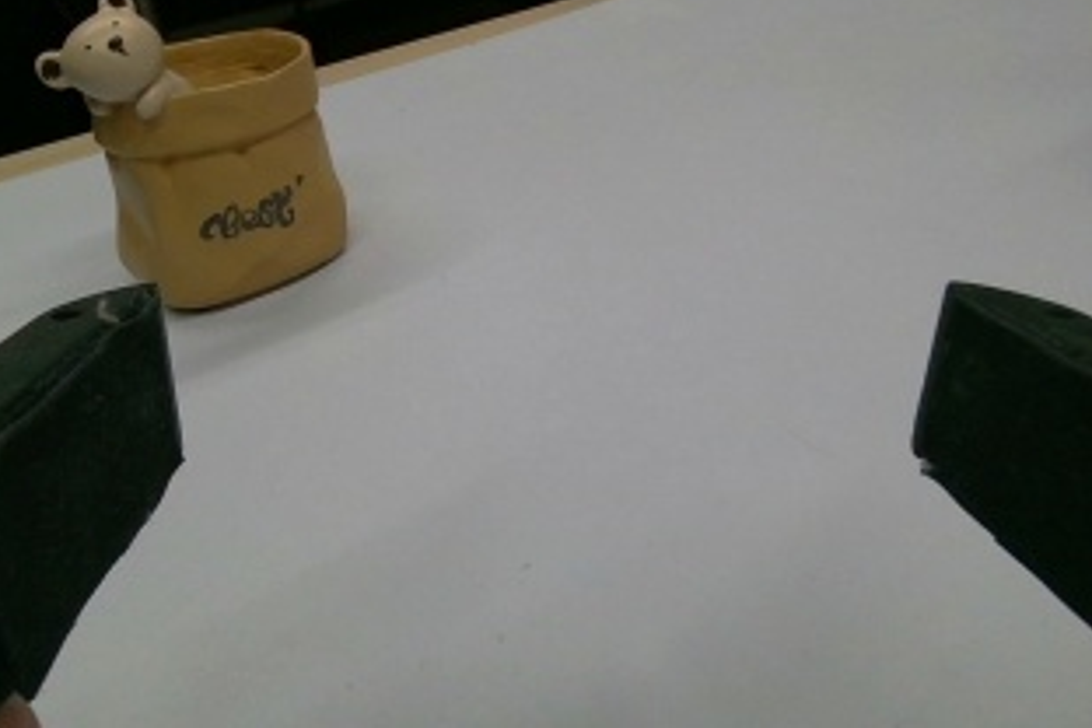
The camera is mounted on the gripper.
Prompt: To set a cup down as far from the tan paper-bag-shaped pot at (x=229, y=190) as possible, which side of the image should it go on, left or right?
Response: right

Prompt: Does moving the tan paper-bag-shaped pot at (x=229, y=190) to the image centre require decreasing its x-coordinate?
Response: no

